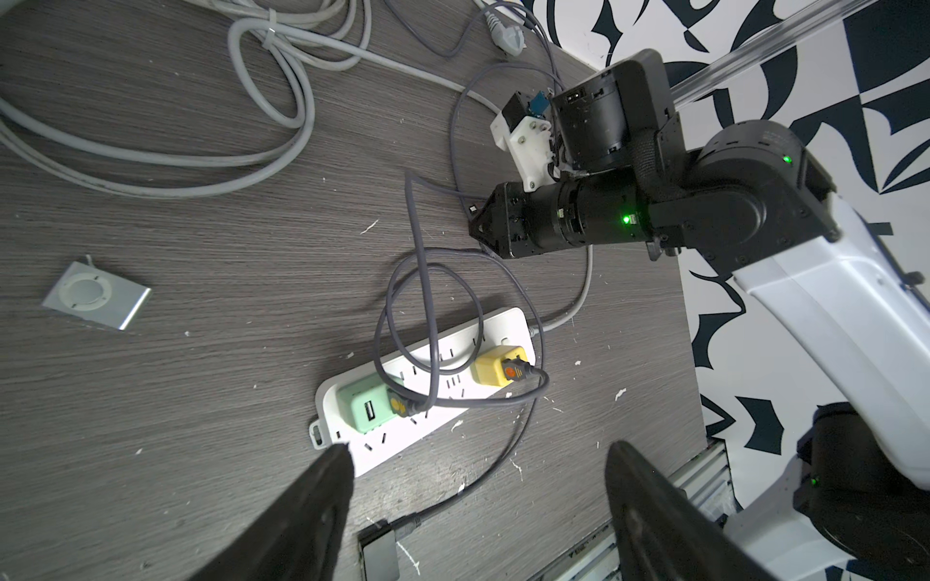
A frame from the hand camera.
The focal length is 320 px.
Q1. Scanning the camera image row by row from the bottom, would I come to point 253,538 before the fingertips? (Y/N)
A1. Y.

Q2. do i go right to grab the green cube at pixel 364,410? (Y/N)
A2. N

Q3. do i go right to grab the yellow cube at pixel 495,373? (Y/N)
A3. Y

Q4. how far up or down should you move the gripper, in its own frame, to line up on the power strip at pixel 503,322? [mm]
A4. The up/down move of the end effector in its own frame that lines it up with the power strip at pixel 503,322 is 116 millimetres down.

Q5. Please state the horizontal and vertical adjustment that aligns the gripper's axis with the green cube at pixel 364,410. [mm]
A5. The alignment correction needed for the green cube at pixel 364,410 in the gripper's frame is 76 millimetres left and 91 millimetres down.

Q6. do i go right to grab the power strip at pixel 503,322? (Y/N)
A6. Y

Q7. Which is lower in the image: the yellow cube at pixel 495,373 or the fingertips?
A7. In the image, the fingertips appear lower than the yellow cube at pixel 495,373.

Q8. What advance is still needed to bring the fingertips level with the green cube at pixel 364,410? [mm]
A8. Depth-wise, along the approach, the green cube at pixel 364,410 lies in front of the fingers by 102 millimetres.

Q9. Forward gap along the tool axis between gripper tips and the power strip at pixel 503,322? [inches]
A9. The axial distance from the jaws to the power strip at pixel 503,322 is 9.6 inches.

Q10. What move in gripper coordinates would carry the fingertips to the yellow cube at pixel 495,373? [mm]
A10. Measured from the fingertips in the tool frame, the yellow cube at pixel 495,373 lies 21 millimetres right, 119 millimetres down and 168 millimetres forward.

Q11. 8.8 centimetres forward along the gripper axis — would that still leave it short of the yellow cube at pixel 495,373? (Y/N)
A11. Y

